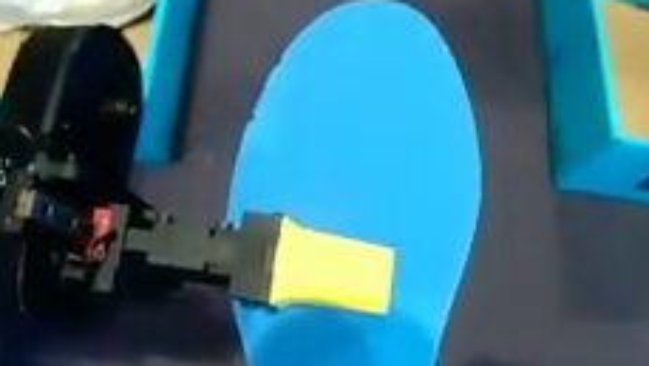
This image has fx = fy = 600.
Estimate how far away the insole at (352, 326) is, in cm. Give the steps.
True span ≈ 6.9 cm
Endpoints: (239, 312), (444, 338)
Span in the image = √((444 − 239)² + (338 − 312)²) = 207 px
Depth = focal length × true span ÷ span in the image = 600 × 6.9 ÷ 207 = 20.0 cm
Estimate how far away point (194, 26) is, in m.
0.631
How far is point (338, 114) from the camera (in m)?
0.213
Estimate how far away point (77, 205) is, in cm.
16.7
